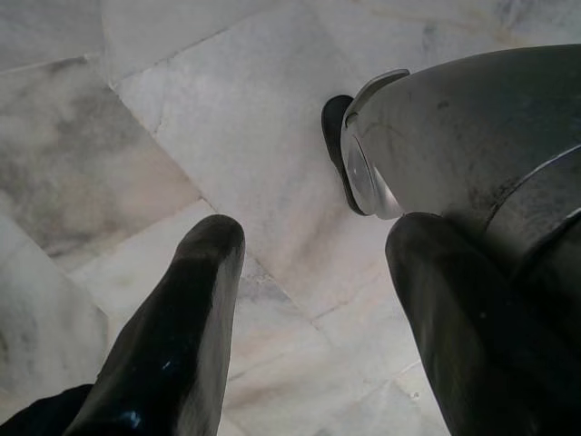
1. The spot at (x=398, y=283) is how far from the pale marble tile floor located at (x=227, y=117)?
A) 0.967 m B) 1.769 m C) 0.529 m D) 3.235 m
C)
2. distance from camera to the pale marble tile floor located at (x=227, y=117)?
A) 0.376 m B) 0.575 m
B)
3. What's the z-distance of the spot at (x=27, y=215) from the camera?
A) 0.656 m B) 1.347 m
A)
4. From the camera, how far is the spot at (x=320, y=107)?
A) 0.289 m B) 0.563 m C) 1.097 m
B)
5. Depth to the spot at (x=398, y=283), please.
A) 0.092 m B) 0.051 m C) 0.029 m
A)
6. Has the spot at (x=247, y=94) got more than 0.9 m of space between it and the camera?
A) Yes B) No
B)
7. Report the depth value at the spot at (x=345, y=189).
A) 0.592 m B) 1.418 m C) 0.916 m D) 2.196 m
A)
